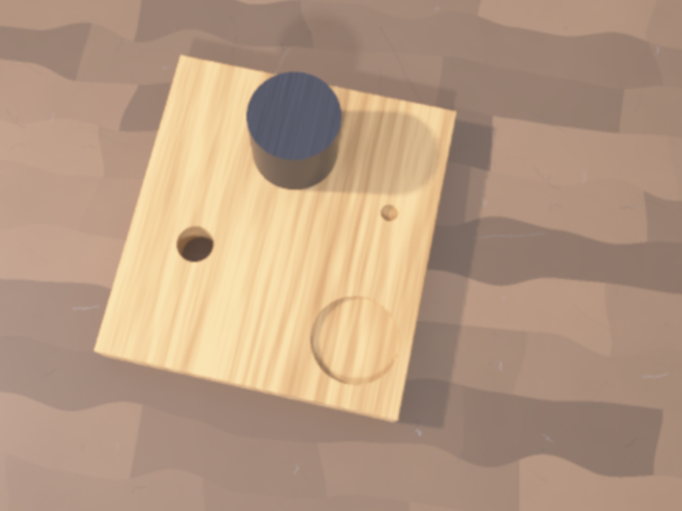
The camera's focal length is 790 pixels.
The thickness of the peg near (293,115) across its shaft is 4 cm.
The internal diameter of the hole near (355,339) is 4 cm.
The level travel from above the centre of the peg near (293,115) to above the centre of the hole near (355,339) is 9 cm.
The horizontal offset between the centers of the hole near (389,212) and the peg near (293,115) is 5 cm.
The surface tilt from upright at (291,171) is 0 degrees.
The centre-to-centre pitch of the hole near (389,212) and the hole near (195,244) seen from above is 9 cm.
